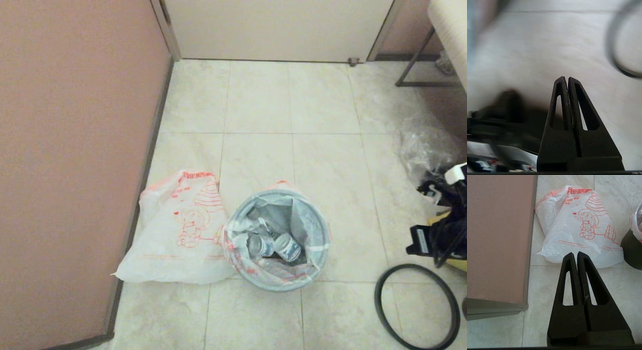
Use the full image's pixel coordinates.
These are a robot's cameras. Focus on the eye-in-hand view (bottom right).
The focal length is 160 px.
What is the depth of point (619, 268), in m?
0.712
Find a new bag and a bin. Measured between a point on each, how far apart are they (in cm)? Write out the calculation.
New bag: pixel (577, 228), depth ≈ 61.8 cm
Bin: pixel (638, 255), depth ≈ 60.5 cm
Difference in the image plane ≈ 25.2 cm
Depth difference = 61.8 − 60.5 = 1.3 cm
Distance = √(difference in the image plane² + depth difference²) = √(25.2² + 1.3²) = 25.2 cm
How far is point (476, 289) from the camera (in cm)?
27.8
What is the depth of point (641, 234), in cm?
49.1
